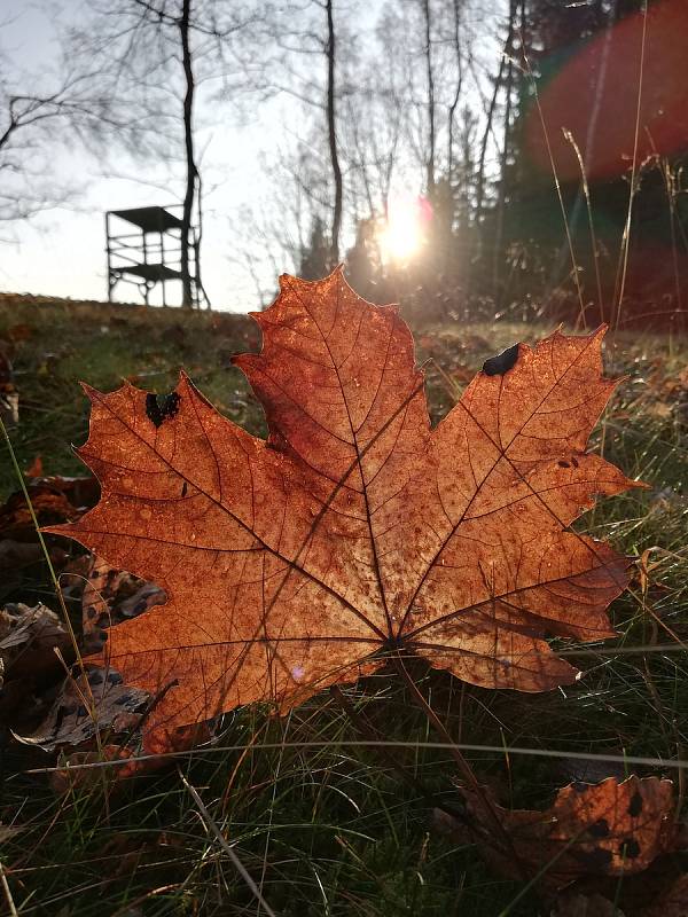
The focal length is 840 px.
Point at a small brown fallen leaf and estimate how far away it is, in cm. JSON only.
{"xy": [351, 517], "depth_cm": 21.3}
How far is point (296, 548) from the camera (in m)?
0.21
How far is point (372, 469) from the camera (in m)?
0.21
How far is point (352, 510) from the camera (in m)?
0.21
